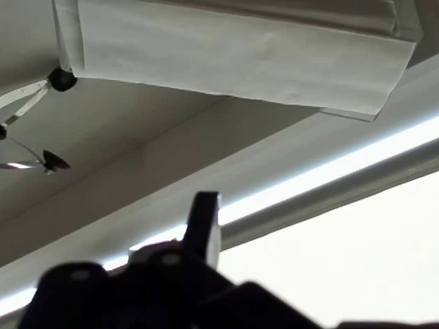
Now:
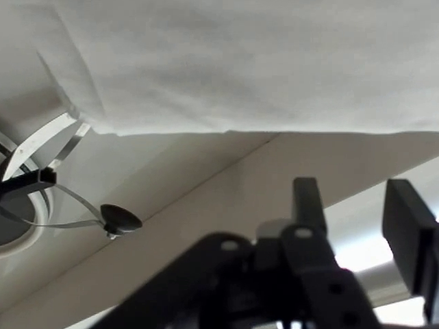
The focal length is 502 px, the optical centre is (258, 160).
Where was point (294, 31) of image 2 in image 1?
[171, 38]
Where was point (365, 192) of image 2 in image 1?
[224, 163]
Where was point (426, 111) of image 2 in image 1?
[229, 84]
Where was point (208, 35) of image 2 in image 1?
[137, 34]
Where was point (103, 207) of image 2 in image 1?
[45, 152]
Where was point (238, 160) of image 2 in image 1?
[144, 144]
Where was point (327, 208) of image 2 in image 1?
[199, 173]
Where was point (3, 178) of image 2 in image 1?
out of view
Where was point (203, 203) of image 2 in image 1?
[112, 175]
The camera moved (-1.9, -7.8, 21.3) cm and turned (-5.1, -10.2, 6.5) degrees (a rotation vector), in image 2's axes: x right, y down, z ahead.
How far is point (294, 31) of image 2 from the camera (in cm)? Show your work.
Same point in image 1: (171, 38)
Lens distortion: small
Corrected for the turn = (171, 38) rotated by (5.1, 10.2, -6.5) degrees = (244, -2)
Parallax in x = 244 - 294 = -50 px
Pixels from centre = 244 - 258 = -14 px
Depth = (focal length * move right - pixels from centre * move ahead) / parallax = (502 * (-1.9) - (-14) * 21.3) / (-50) = (-953.8 - (-298.2)) / (-50) = -655.6 / (-50) = 13.1 cm
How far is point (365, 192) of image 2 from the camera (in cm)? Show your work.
Same point in image 1: (224, 163)
Lens distortion: small
Corrected for the turn = (224, 163) rotated by (5.1, 10.2, -6.5) degrees = (312, 117)
Parallax in y = 117 - 192 = -75 px
Pixels from centre = 117 - 160 = -43 px
Depth = (focal length * move down - pixels from centre * move ahead) / parallax = (502 * (-7.8) - (-43) * 21.3) / (-75) = (-3915.6 - (-915.9)) / (-75) = -2999.7 / (-75) = 40.0 cm
